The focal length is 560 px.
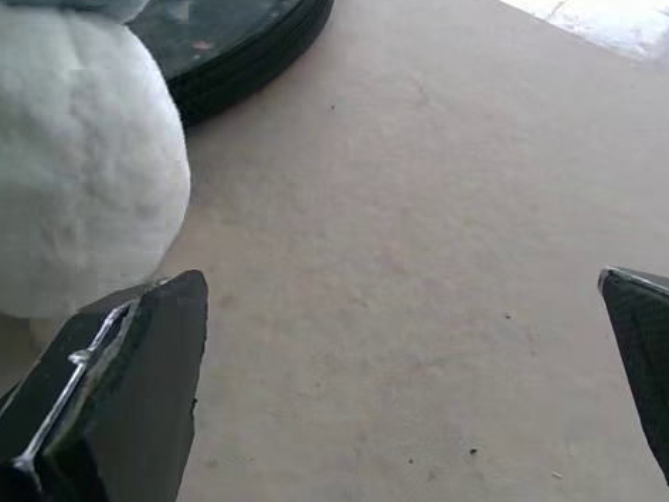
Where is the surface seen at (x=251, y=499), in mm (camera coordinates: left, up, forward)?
(19, -58, 132)

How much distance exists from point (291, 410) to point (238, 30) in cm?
14.3

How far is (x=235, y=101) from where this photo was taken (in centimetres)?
20.3

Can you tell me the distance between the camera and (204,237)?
17.4 centimetres

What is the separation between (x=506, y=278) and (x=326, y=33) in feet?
0.40

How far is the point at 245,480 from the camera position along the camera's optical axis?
134 mm

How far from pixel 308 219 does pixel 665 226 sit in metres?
0.10

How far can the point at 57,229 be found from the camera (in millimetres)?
120

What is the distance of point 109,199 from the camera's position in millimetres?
124

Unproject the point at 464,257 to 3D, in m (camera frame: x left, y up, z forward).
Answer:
(-0.037, -0.002, 0.161)

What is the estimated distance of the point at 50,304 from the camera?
130 millimetres

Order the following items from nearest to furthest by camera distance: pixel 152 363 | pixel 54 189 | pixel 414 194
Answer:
pixel 152 363
pixel 54 189
pixel 414 194

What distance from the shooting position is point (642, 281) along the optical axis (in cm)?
8.8

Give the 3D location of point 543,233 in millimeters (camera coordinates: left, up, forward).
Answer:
(-61, 5, 163)

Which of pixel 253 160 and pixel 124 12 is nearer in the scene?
pixel 124 12

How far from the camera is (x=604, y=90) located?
0.626 feet

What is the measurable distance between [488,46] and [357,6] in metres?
0.06

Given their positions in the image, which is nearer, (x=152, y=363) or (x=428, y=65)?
(x=152, y=363)

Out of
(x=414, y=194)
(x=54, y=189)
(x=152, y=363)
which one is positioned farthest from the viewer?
(x=414, y=194)

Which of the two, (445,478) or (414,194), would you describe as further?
(414,194)

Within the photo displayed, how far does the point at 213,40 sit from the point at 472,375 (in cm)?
15.1

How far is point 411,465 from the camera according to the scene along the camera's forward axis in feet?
0.43

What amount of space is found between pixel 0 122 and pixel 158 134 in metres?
0.03
